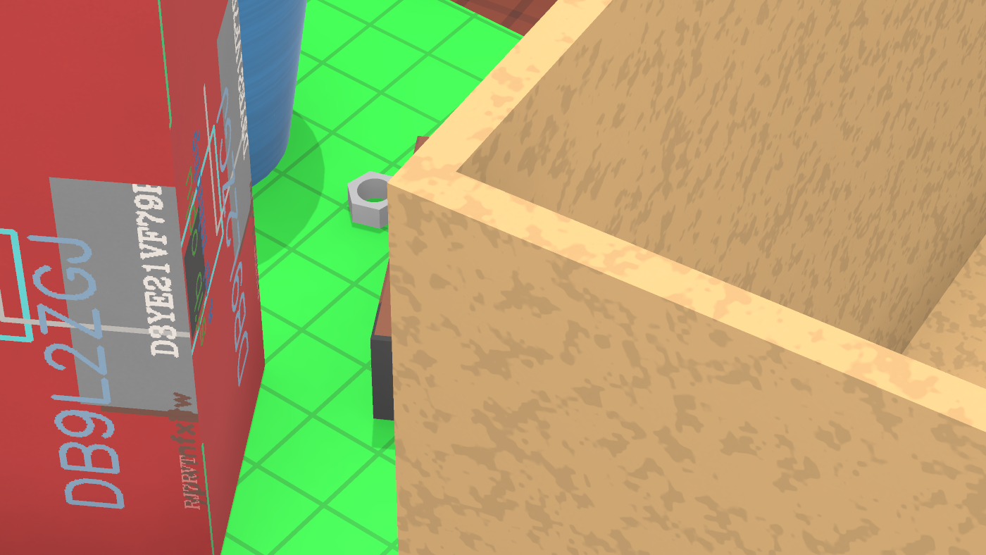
- For my depth test, please say which of the spot at pixel 37,398 and the spot at pixel 368,207 is the farther object.
- the spot at pixel 368,207
- Can you tell how far the nut near 365,191 is from the camera? Round it. Spell it out.
- seventy-five centimetres
- What depth does the camera see the spot at pixel 253,160 at? Round it. Spell it out.
- seventy-four centimetres
- what is distance between the nut near 365,191 and the spot at pixel 22,115
Round it. Spell it out.
- nineteen centimetres
- I want to know how far the spot at pixel 22,115 is from the camera. Round it. Spell it out.
- fifty-six centimetres
